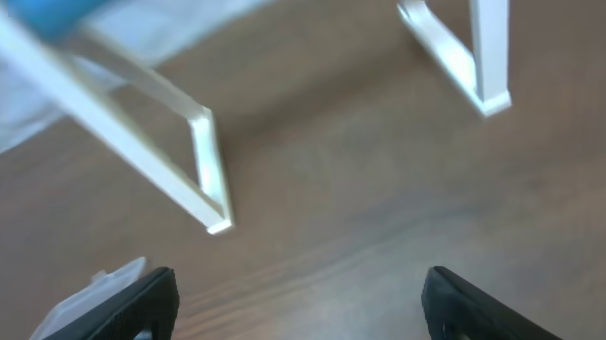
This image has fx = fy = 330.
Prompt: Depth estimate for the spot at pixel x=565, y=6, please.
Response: ~12.9 inches

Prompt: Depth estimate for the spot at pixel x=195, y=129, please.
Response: ~16.1 inches

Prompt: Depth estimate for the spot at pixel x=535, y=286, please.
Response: ~9.3 inches

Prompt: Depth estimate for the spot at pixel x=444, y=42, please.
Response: ~13.4 inches

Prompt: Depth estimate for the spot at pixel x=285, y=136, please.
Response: ~14.8 inches

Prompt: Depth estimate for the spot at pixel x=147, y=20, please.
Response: ~18.9 inches

